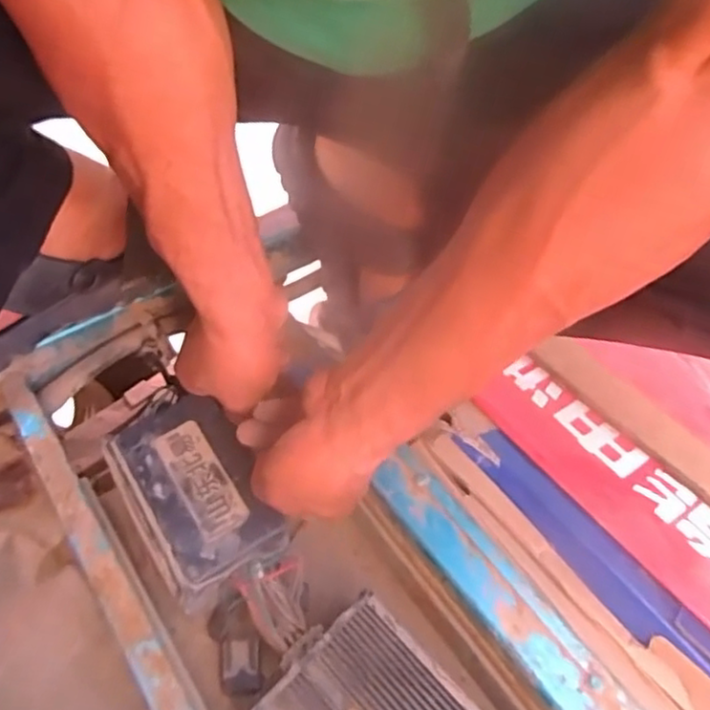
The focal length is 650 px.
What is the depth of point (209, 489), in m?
0.44
